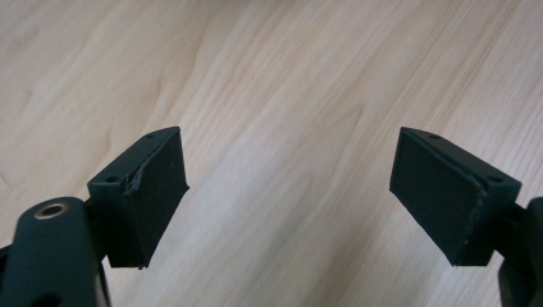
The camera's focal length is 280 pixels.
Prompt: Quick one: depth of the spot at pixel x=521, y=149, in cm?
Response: Looks like 15.0cm.

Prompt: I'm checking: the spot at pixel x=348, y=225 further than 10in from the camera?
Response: nope

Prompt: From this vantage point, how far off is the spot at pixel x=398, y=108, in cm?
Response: The spot at pixel x=398, y=108 sits about 17.2cm away.

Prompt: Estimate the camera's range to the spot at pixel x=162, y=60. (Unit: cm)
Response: Close to 22.2cm.

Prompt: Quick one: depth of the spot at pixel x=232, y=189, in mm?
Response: The camera is 174mm from the spot at pixel x=232, y=189.

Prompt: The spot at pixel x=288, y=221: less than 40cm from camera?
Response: yep

